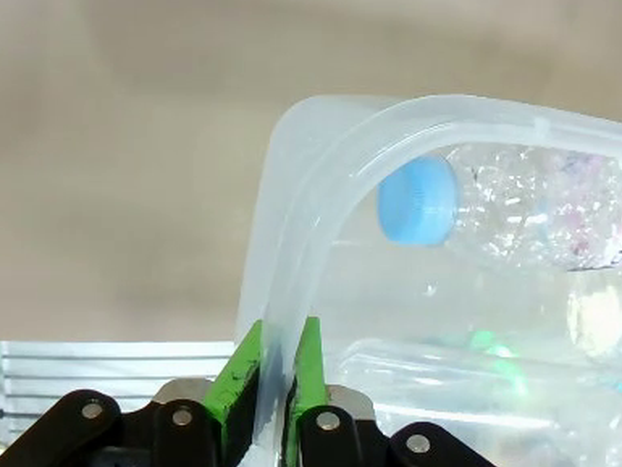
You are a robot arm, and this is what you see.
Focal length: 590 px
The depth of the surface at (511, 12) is 0.392 m.
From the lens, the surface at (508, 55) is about 0.409 m away.
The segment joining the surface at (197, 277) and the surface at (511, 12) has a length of 0.300 m.
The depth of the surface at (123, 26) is 0.310 m.
